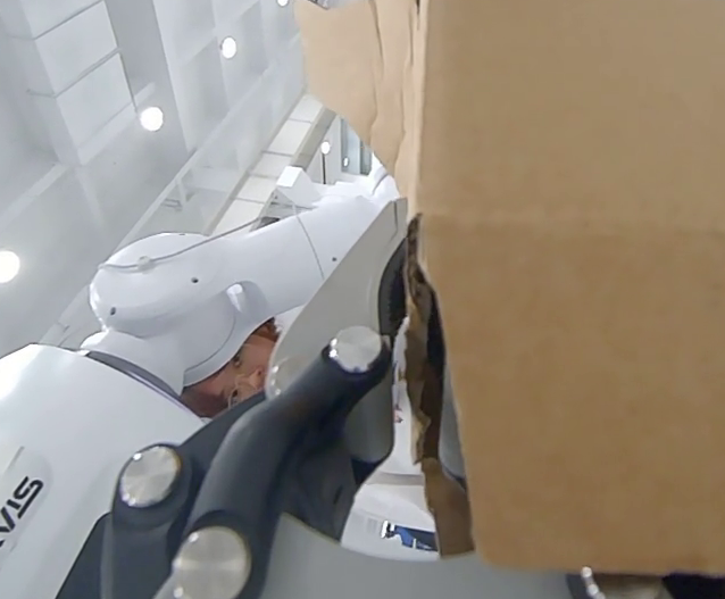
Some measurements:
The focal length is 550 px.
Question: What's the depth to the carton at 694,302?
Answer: The depth is 2.4 inches.

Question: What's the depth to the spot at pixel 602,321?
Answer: The depth is 2.4 inches.

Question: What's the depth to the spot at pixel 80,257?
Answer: The depth is 195.1 inches.

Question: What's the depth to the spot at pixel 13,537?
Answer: The depth is 13.0 inches.

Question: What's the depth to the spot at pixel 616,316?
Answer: The depth is 2.4 inches.

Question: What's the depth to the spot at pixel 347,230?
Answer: The depth is 21.8 inches.

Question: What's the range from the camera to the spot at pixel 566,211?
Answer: I'd estimate 2.6 inches.

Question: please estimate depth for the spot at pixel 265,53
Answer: Roughly 246.9 inches.

